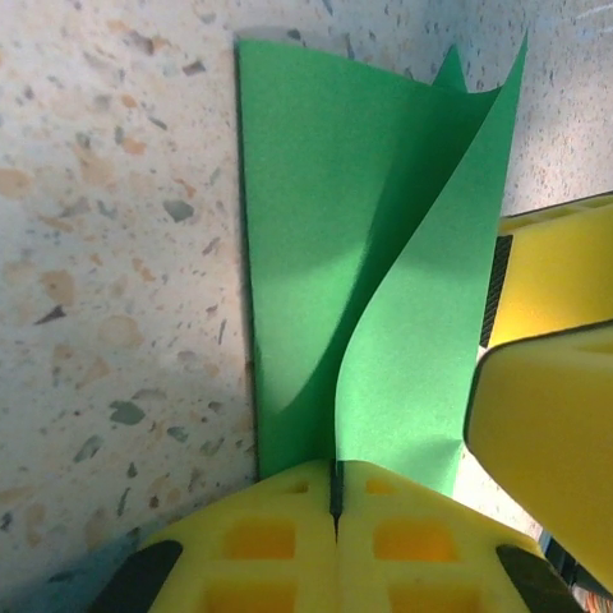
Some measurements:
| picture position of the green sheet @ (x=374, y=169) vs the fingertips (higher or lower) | Higher |
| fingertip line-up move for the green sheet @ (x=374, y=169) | Right: 6 millimeters, then up: 54 millimeters |
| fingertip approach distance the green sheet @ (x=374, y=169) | 25 millimeters |
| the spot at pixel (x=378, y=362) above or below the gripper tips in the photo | Above |
